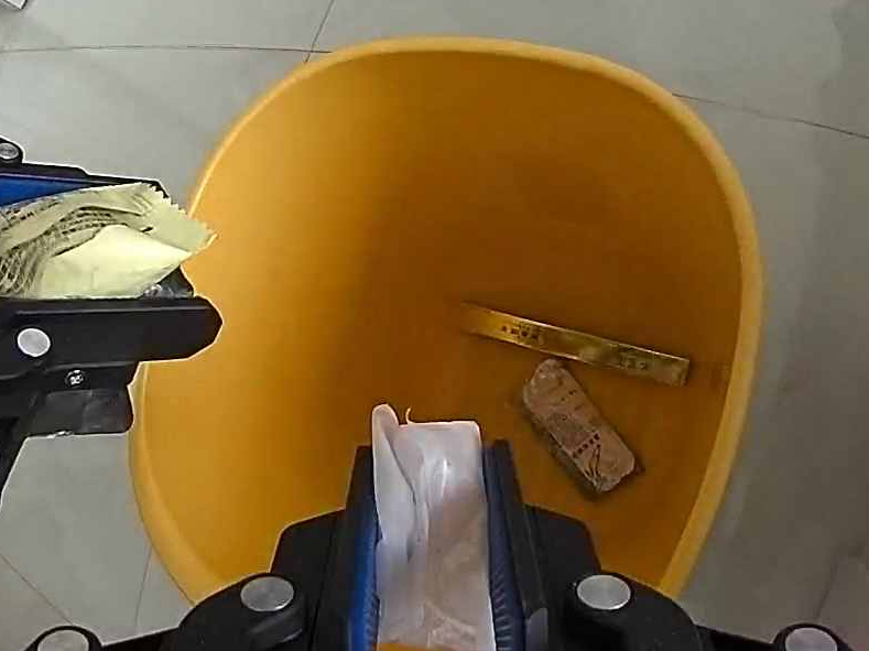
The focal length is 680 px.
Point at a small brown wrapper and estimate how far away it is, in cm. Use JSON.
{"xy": [586, 445], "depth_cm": 38.9}
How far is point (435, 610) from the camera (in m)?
0.103
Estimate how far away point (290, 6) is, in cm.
76.7
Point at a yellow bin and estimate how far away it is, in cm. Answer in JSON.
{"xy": [409, 182], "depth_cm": 32.1}
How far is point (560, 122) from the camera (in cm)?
24.2
